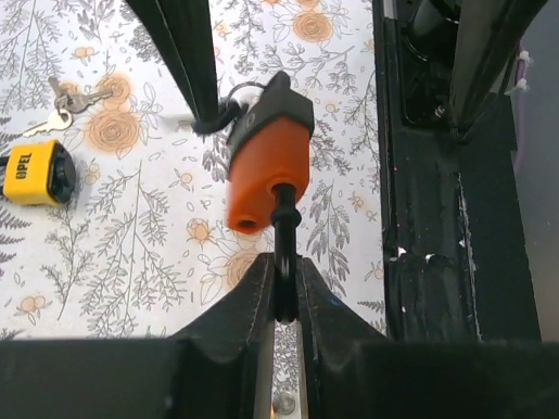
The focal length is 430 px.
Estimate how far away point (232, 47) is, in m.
0.408
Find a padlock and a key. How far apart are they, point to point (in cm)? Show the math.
Padlock: at (41, 172), depth ≈ 31.1 cm
Key: at (61, 117), depth ≈ 36.0 cm
Gap in the image plane ≈ 5.2 cm
Depth gap = 36.0 − 31.1 = 4.9 cm
Straight-line distance = √(gap in the image plane² + depth gap²) = √(5.2² + 4.9²) = 7.1 cm
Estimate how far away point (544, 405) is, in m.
0.031
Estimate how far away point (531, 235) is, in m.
0.381
